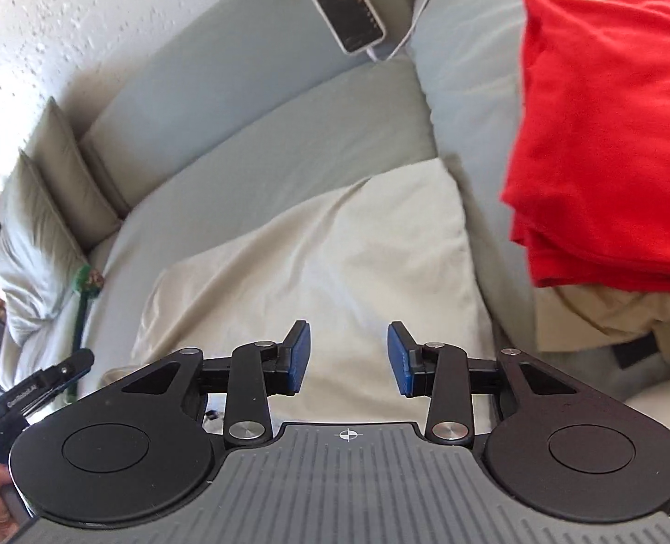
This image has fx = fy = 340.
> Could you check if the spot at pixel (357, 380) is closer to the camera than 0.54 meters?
yes
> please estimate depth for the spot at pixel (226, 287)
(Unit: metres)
~0.375 meters
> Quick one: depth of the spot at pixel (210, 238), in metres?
~0.478 meters
